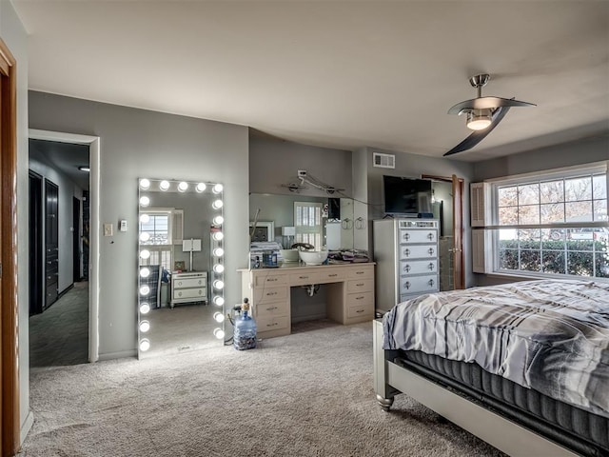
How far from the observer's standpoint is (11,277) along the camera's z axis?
5.94 ft

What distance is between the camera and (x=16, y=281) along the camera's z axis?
1.86 m

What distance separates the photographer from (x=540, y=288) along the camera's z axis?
248cm

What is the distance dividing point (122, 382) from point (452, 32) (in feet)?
11.4

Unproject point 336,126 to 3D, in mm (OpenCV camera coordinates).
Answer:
(374, -1199, 3875)

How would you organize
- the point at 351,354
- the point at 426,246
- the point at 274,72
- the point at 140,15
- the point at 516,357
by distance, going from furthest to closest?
the point at 426,246 > the point at 351,354 > the point at 274,72 > the point at 140,15 > the point at 516,357

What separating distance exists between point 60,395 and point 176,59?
8.51 feet

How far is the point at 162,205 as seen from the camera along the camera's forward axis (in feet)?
11.3

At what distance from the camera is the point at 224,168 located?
3.74 m

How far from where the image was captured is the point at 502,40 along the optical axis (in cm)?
216

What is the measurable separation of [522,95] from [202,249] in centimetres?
348

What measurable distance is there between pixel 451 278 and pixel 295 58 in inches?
170

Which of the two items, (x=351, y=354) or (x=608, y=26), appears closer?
(x=608, y=26)

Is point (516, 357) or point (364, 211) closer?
point (516, 357)

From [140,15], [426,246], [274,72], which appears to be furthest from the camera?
[426,246]

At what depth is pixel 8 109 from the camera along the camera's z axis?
1798 mm

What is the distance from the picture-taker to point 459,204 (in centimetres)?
542

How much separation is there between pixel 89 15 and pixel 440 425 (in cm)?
320

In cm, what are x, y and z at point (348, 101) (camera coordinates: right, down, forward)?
(42, -122, 317)

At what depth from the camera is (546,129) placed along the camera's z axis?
3959mm

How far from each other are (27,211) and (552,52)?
3662 millimetres

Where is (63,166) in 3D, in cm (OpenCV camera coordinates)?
(-421, -109, 577)
